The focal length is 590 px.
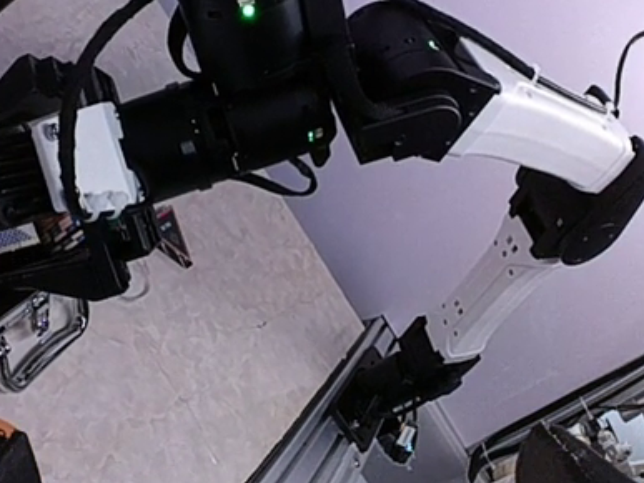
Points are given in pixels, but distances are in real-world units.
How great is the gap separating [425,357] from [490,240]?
27.4 centimetres

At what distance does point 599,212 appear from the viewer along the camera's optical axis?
0.43m

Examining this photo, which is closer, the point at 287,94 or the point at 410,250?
the point at 287,94

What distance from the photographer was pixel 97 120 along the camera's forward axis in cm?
23.8

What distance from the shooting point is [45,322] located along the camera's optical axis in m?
0.35

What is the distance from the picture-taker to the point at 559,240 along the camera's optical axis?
1.546 feet

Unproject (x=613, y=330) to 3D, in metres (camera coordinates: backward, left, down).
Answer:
(-0.828, -0.448, 0.144)

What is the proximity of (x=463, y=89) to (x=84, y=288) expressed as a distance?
0.735 ft

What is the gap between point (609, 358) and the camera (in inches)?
32.93

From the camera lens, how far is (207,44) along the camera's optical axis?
247 mm

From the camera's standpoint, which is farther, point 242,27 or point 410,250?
point 410,250

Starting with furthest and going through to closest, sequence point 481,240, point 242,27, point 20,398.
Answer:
point 481,240 > point 20,398 > point 242,27

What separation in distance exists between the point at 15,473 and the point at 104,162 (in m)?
0.17

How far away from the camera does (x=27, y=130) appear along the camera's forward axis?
0.21 m

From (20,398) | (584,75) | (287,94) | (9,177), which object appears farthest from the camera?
(584,75)

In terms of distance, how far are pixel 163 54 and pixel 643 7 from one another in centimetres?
70.0

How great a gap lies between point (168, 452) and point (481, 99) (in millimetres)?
325

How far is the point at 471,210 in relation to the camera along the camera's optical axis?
0.86m

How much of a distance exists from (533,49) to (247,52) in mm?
666

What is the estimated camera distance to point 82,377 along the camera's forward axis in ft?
1.24

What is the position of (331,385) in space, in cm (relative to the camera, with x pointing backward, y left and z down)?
(-67.8, -1.3, 16.9)

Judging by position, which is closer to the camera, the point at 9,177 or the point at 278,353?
the point at 9,177

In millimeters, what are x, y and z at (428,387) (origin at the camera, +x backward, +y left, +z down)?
(-670, -125, 171)
